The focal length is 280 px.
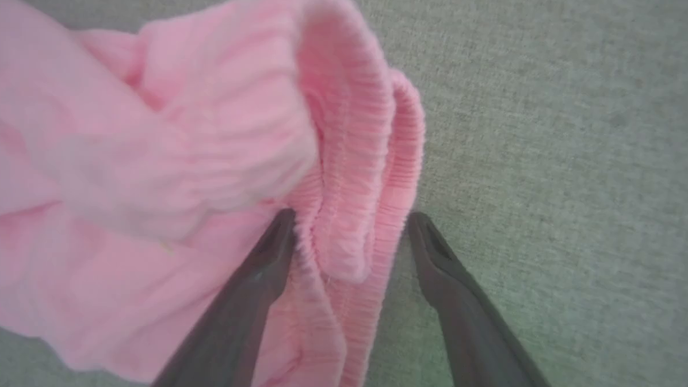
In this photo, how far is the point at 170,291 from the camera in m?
0.094

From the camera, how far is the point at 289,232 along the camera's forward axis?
9.3 cm

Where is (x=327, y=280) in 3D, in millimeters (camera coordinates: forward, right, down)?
(99, -6, 31)

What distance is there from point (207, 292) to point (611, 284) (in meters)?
0.127

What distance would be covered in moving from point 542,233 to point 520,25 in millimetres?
70

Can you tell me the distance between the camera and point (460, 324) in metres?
0.068

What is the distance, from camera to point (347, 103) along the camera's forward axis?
8.8 cm

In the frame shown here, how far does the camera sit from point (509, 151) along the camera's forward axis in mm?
90

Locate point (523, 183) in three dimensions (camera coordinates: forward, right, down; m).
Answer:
(0.089, 0.056, -0.003)

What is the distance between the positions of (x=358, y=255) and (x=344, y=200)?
18 mm

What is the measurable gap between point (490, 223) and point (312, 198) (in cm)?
5.8

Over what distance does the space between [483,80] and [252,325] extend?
0.331 feet

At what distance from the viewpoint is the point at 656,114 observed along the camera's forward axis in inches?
3.39

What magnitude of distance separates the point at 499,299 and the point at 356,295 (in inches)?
1.75

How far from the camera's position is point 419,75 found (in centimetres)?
9.6

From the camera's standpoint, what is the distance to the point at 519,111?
0.299 ft

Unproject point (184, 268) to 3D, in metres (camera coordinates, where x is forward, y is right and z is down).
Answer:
(0.095, -0.054, 0.025)

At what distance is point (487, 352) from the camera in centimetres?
6.0
